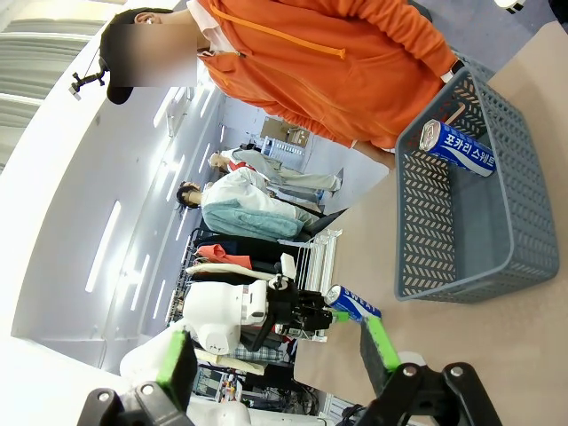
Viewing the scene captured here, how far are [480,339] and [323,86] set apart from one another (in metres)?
0.60

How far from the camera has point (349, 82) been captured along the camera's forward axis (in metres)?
0.65

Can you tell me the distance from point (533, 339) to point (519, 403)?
0.10 meters

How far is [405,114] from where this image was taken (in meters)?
0.69

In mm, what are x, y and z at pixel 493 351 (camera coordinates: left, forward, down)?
(-354, 425, 212)

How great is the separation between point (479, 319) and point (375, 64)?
0.55 metres

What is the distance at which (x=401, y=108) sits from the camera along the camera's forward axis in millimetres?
687

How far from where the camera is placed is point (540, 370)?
0.30m

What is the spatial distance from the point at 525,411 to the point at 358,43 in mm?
724

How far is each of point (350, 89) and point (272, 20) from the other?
0.735 feet

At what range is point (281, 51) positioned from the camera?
626 millimetres

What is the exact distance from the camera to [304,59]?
63.0 cm

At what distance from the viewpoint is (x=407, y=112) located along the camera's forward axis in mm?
690

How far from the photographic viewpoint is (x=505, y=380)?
1.205 ft

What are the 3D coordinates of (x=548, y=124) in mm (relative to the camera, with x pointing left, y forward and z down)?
(-454, 392, -166)

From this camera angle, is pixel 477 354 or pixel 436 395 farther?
pixel 477 354

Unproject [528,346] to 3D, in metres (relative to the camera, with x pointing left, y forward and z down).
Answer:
(-0.362, 0.345, 0.179)

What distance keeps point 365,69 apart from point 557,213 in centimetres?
47.8

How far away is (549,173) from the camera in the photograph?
0.38m
